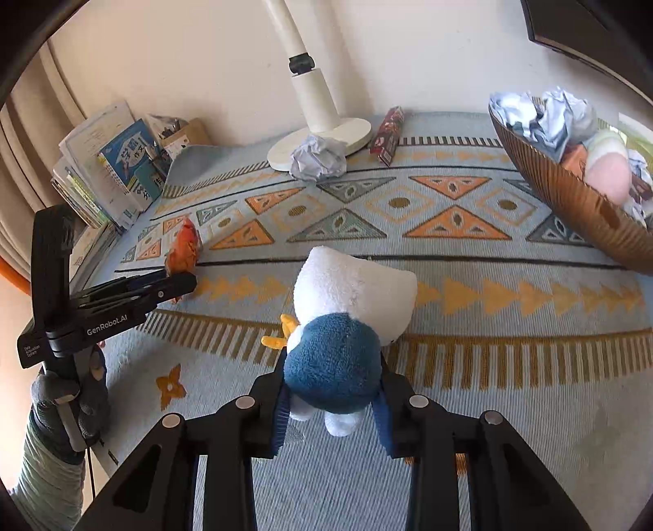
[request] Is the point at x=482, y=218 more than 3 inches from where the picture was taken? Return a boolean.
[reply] true
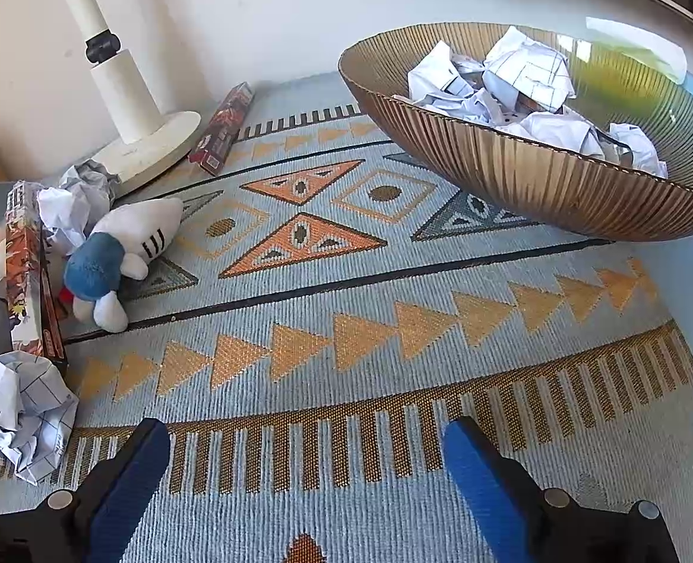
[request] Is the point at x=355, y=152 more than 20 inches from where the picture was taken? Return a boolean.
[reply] false
